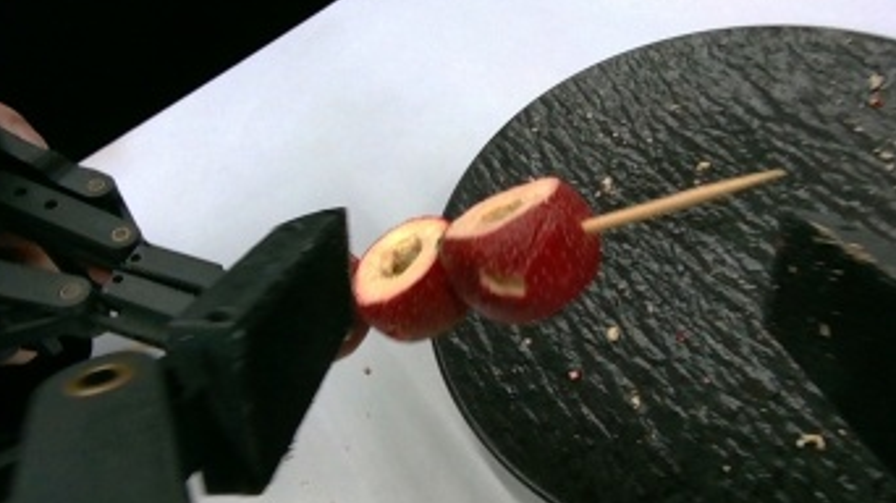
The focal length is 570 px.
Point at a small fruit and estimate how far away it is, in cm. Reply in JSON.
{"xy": [520, 252], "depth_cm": 8.9}
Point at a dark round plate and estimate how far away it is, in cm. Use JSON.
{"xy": [651, 441], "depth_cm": 15.8}
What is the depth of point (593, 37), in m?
0.326
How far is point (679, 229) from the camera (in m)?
0.208
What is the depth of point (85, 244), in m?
0.169
